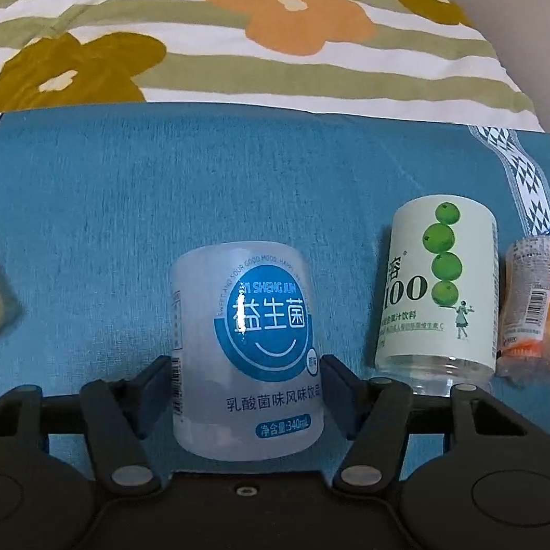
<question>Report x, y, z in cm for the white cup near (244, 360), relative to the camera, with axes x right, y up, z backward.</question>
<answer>(-0.1, -2.6, -12.1)</answer>
